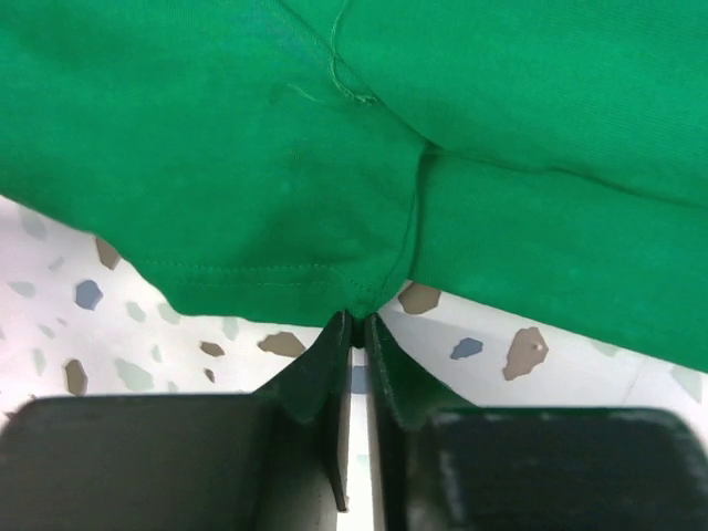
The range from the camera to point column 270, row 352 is 16.9 centimeters.
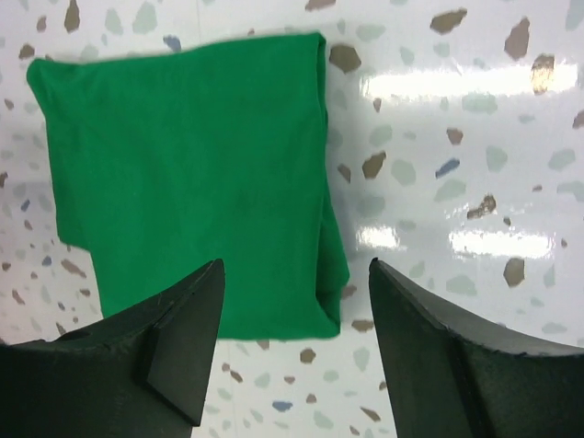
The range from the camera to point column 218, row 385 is 33.2 centimeters.
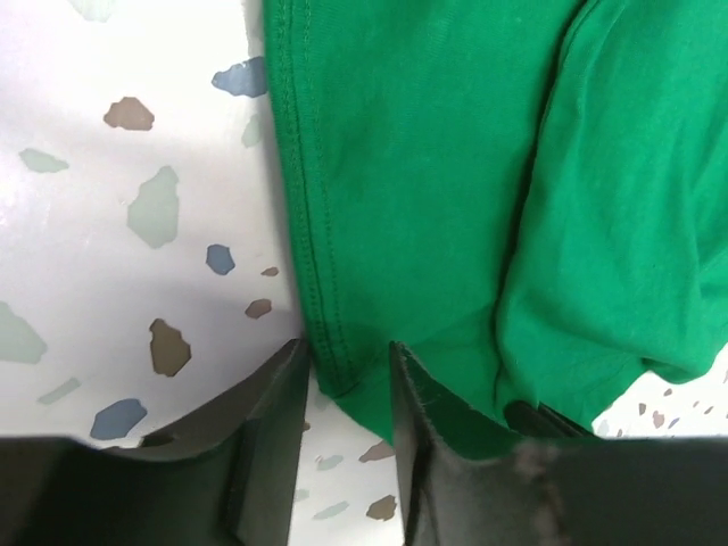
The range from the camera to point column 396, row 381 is 12.0 centimeters.
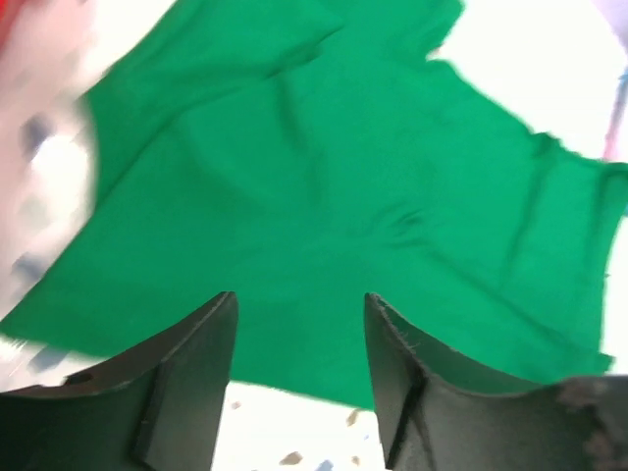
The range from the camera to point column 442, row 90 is 35.2 centimeters.
